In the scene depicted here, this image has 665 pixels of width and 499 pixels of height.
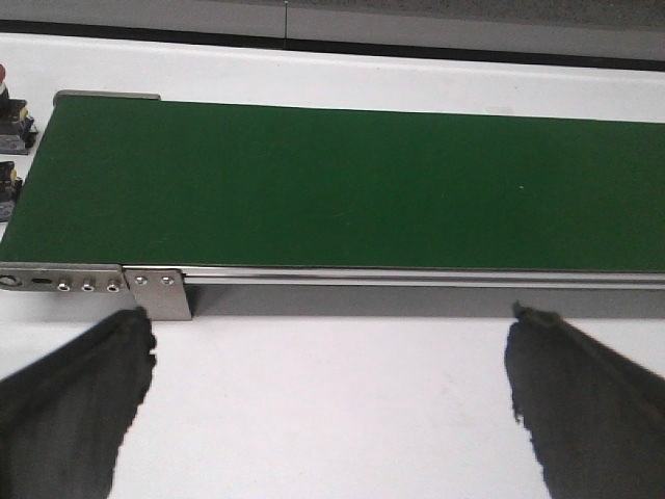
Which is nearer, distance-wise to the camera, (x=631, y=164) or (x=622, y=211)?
(x=622, y=211)

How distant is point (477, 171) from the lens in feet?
1.271

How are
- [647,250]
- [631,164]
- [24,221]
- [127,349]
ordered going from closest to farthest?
[127,349]
[24,221]
[647,250]
[631,164]

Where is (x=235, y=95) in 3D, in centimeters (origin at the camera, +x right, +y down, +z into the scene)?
(-9.8, -13.1, 51.1)

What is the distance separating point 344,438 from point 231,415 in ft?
0.244

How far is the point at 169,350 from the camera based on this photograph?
0.353m

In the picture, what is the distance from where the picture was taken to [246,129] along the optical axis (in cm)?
39.0

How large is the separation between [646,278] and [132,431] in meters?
0.352

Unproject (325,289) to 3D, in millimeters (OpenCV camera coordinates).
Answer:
(-6, 49, 393)

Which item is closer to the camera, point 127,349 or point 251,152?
point 127,349

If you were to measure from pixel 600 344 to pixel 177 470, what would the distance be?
29.4cm

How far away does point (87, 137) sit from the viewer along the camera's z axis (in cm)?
36.8

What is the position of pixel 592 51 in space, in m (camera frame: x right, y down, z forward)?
(0.296, -0.200, 0.587)

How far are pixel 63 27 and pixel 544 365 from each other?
1.947 feet

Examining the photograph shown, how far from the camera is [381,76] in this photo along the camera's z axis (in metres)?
0.549

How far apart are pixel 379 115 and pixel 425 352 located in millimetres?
188

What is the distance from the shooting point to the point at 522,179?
1.269ft

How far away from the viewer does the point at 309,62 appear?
55.1 centimetres

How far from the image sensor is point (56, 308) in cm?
36.4

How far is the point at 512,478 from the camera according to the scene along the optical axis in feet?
1.069

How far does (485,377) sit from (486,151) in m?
0.171

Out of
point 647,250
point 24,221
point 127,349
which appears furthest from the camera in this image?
point 647,250
